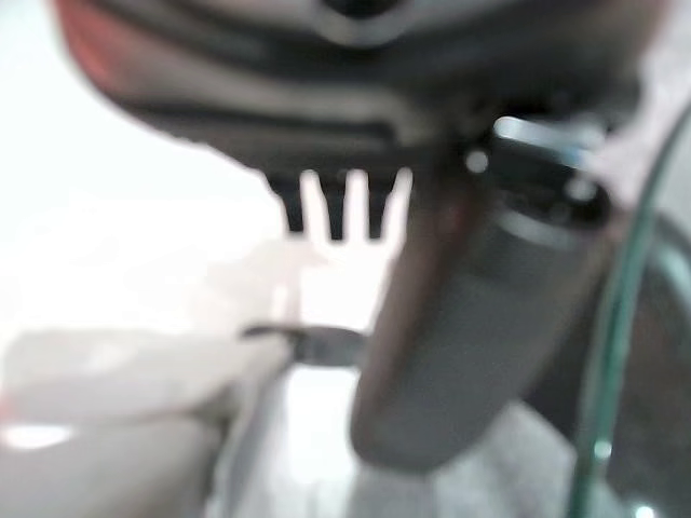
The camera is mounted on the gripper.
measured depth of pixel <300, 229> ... 6.6 inches
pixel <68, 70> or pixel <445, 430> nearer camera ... pixel <445, 430>
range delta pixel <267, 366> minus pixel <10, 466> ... 4.3 inches
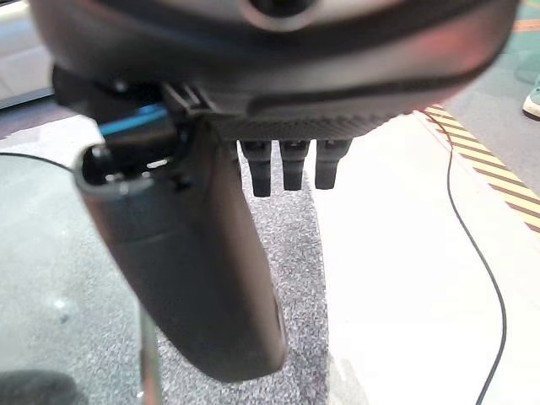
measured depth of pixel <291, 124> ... 2.6 inches
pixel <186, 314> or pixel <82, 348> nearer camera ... pixel <186, 314>
